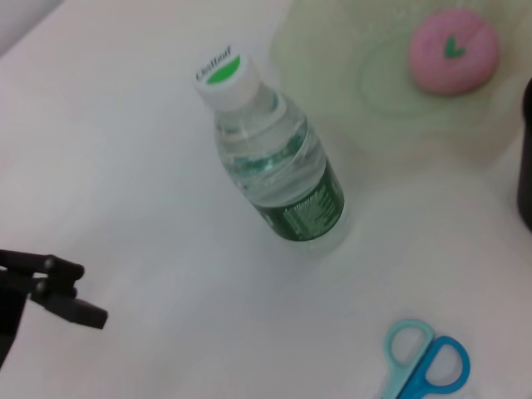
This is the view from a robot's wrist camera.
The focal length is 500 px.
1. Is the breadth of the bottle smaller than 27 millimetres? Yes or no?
No
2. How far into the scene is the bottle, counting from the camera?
Approximately 293 millimetres
